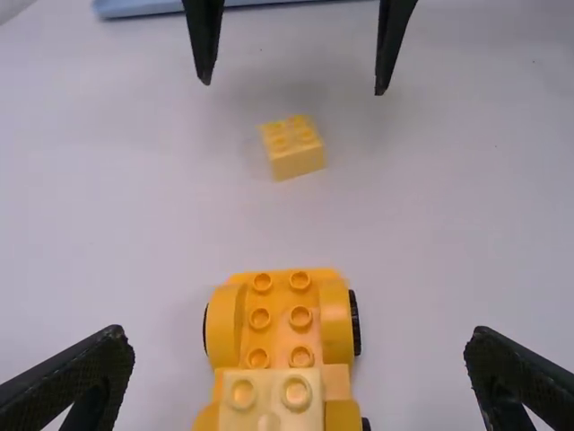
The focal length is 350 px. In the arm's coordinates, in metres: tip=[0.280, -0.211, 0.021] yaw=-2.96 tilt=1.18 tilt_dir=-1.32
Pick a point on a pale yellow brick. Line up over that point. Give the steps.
Pale yellow brick: at (271, 399)
Going straight down, the gripper lands at: (307, 371)
Gap right in the image ≈ -0.012 m
Gap up in the image ≈ -0.008 m
Image right, in the arm's axes = (cos(yaw), sin(yaw)) = (cos(-2.96), sin(-2.96)) = (-0.984, -0.181)
Image up, in the arm's axes = (-sin(yaw), cos(yaw)) = (0.181, -0.984)
Move = gap right × image right + gap up × image up = -0.012 × (-0.984, -0.181) + (-0.008) × (0.181, -0.984) = (0.010, 0.010) m
New position = tip + move = (0.280, -0.211) + (0.010, 0.010) = (0.290, -0.201) m
Distance to move = √(0.010² + 0.010²) = 0.014 m
Lined up before the move (within 0.02 m)? 0.014 < 0.02, so yes
